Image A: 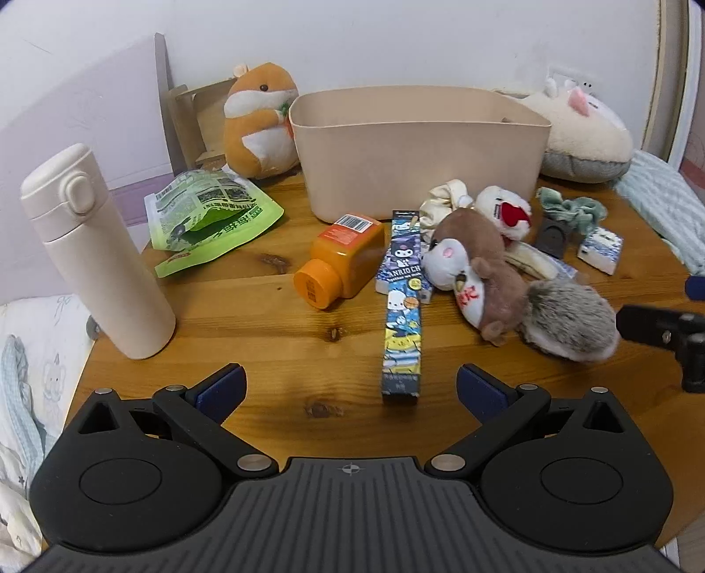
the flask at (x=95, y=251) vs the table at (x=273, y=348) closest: flask
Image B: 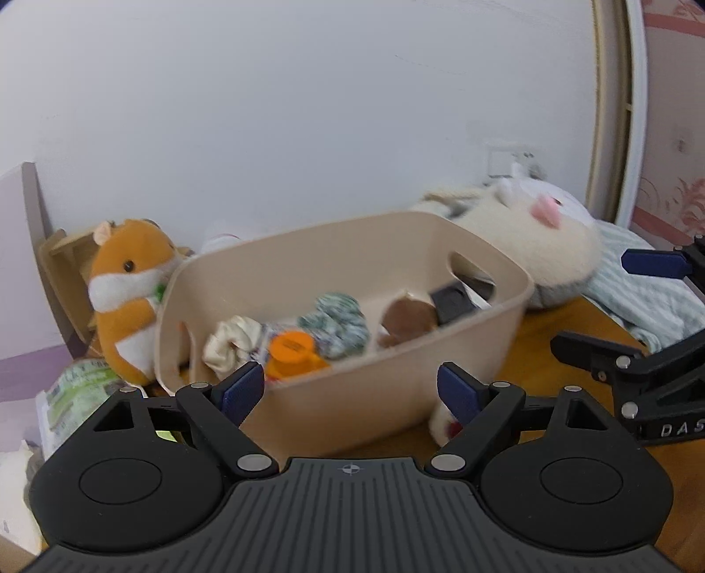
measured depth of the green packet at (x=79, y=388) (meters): 0.263
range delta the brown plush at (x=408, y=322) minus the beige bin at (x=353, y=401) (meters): 0.100
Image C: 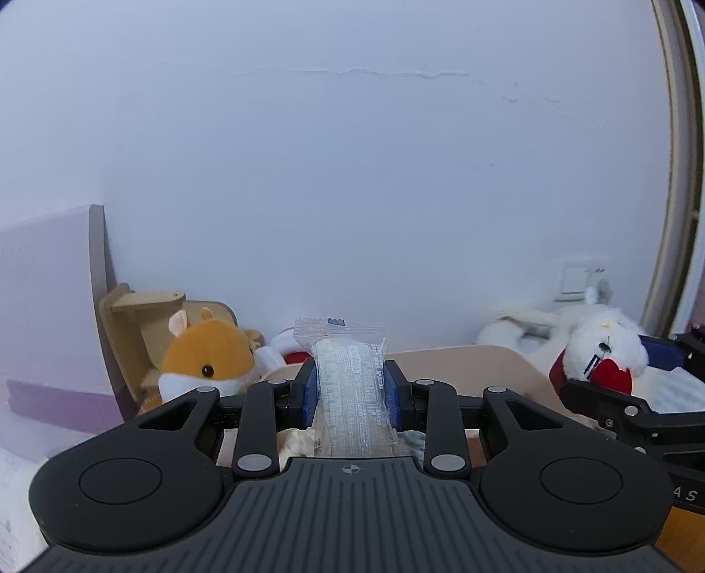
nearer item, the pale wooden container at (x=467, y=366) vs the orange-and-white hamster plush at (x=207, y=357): orange-and-white hamster plush
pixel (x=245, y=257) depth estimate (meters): 0.460
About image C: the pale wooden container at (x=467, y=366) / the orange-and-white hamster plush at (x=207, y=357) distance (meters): 0.287
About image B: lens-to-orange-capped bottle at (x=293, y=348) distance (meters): 0.254
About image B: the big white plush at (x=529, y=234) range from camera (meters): 0.328
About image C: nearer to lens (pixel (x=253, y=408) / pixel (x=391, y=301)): pixel (x=253, y=408)
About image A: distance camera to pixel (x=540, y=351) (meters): 0.226
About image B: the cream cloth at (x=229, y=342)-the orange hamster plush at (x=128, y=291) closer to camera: orange hamster plush
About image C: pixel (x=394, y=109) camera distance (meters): 0.406
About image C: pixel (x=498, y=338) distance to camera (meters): 0.442
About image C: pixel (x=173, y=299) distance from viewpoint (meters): 0.406
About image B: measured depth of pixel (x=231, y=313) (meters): 0.357
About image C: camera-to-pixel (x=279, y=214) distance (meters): 0.444
